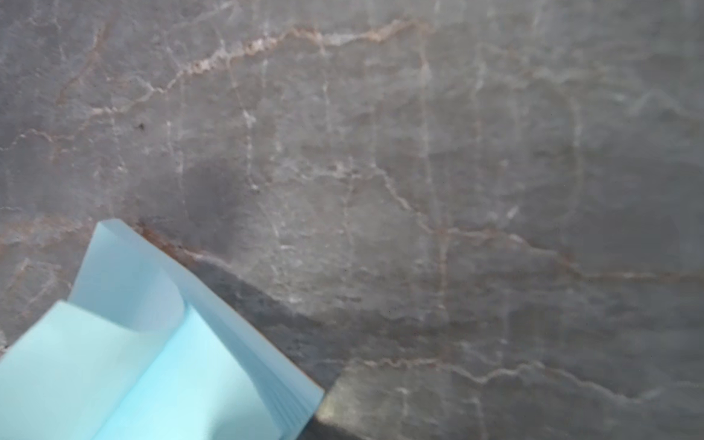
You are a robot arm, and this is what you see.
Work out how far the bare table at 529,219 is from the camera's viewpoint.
9.1 cm
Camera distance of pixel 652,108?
8.6 cm
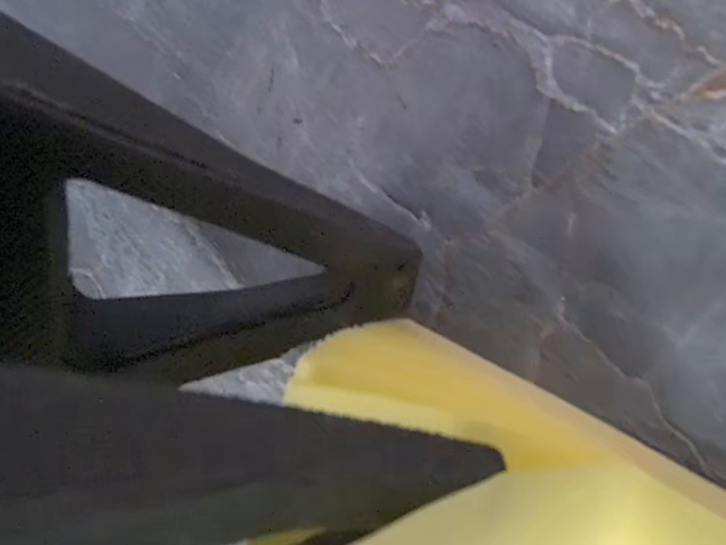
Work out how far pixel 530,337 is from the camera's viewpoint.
13.4 cm
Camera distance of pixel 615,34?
12.4 cm
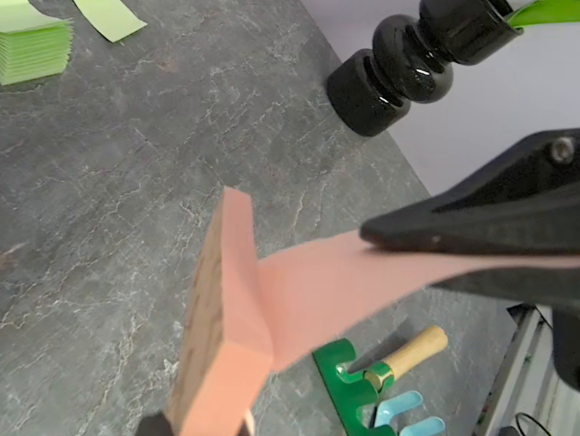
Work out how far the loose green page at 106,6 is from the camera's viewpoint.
38.8 cm
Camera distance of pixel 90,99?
33.8 cm
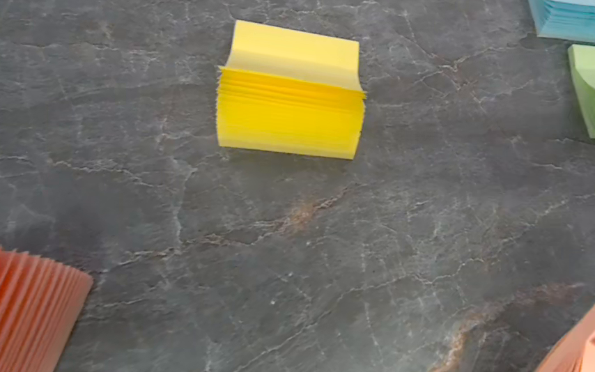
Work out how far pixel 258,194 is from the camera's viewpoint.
27.9 cm
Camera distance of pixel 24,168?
27.7 cm
